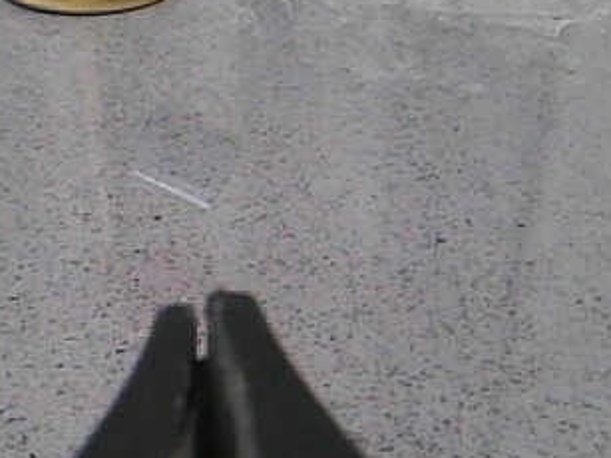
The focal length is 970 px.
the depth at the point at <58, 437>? Around 290 millimeters.
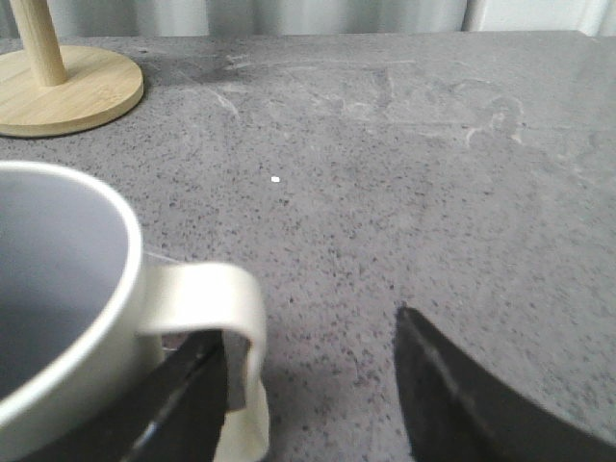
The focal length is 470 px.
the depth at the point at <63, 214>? Around 122 millimeters.
